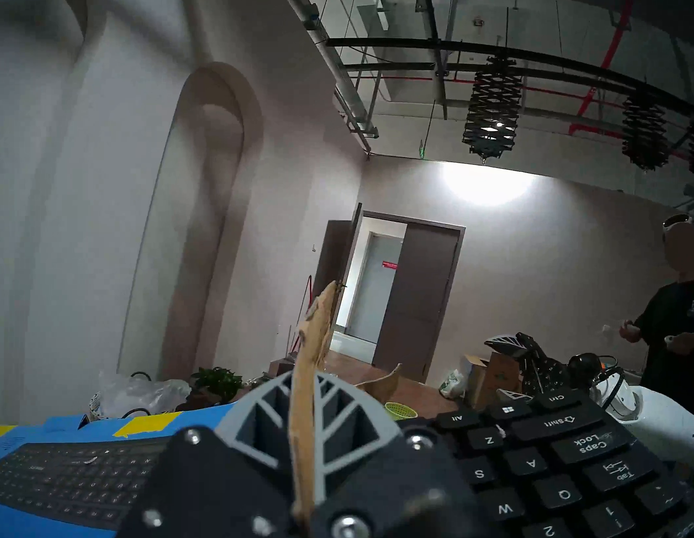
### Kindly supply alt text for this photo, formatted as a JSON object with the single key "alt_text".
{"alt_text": "View from a gripper-mounted camera of a room with an arched wall recess, an open door, and black keyboards in the foreground."}

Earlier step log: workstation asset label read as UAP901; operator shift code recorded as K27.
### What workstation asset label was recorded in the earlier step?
The workstation asset label was recorded as UAP901.

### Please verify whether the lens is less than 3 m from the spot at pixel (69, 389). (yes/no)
Yes.

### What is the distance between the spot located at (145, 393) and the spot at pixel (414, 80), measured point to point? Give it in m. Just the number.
6.6

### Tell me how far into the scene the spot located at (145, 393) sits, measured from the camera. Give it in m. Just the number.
1.2

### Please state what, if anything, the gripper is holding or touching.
The gripper appears to have a torn, upright piece of brown cardboard-like material between its grey fingers.

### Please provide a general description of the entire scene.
The photo shows an indoor room with pale walls, an arched recess and a partly open double door at the back. Black folding fixtures hang from rails beneath an exposed ceiling, and a person in dark clothing stands at the right. In the foreground, a gripper is visible along with dark keyboards, one of which lies on a blue surface.

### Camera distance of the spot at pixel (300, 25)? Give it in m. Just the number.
2.4

